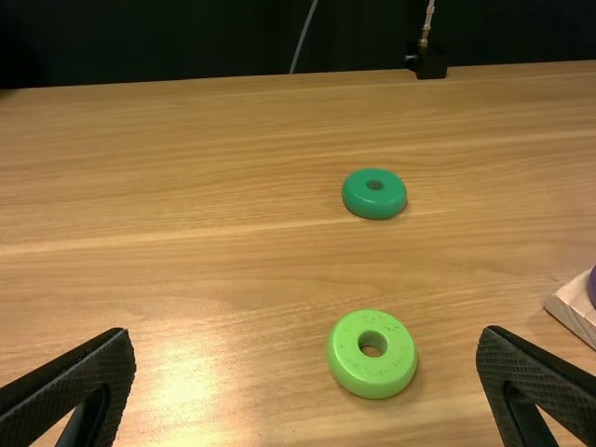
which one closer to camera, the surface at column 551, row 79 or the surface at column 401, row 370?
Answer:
The surface at column 401, row 370
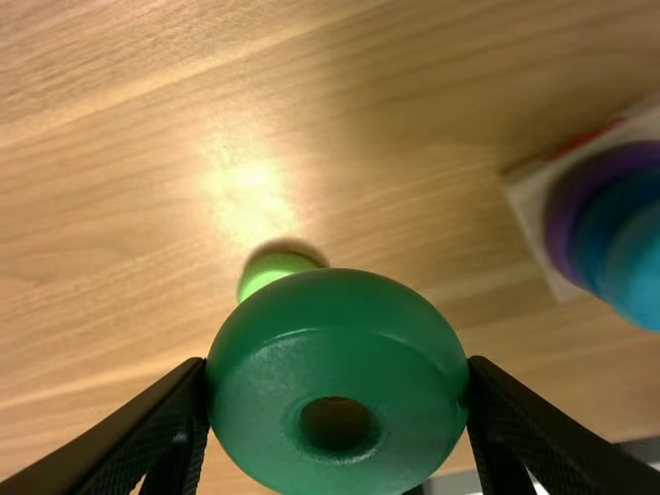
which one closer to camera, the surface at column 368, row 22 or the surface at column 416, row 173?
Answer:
The surface at column 368, row 22
